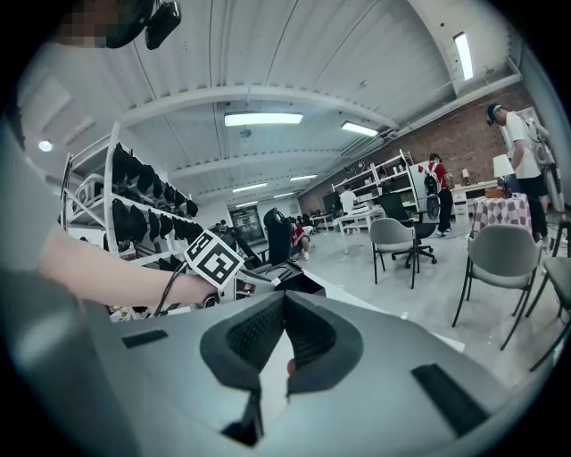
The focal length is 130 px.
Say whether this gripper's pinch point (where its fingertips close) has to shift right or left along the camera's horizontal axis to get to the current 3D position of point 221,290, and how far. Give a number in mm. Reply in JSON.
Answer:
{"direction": "left", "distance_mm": 98}

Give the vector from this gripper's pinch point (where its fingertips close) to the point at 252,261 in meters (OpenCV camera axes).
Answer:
(-0.375, 0.381, 1.456)

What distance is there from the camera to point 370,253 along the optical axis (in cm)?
220.4

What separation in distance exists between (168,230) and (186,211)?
966 millimetres

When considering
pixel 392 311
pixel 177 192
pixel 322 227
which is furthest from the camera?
pixel 322 227

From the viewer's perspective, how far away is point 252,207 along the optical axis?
4631 millimetres

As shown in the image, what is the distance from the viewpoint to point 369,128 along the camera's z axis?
231.3 centimetres

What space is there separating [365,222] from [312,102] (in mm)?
2301

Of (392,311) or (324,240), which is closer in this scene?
(392,311)

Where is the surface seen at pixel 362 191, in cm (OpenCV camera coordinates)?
(263.6, -116.4, 411.7)

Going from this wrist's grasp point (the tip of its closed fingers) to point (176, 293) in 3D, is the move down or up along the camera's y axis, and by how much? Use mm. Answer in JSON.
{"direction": "down", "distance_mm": 57}

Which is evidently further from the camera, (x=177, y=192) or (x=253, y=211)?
(x=253, y=211)

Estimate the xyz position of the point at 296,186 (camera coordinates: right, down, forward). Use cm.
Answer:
(44.7, -150.0, 494.9)

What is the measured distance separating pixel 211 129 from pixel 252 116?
35.27 inches

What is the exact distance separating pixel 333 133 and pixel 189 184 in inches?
164.10

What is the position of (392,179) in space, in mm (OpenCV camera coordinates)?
(2970, -1273, 3043)

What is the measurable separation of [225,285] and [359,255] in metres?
2.592

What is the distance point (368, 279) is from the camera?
148.4 cm

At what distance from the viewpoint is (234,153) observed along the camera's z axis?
2.803 meters

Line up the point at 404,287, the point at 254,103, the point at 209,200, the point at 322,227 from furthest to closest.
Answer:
the point at 322,227 → the point at 209,200 → the point at 254,103 → the point at 404,287

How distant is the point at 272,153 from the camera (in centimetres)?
331.9

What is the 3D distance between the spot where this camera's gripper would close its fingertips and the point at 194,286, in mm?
180

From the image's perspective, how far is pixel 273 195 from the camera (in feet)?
15.648

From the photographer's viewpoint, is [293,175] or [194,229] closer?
[194,229]

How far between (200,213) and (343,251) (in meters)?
4.559

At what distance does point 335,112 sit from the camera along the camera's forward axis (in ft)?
7.040

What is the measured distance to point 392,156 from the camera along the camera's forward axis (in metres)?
3.061
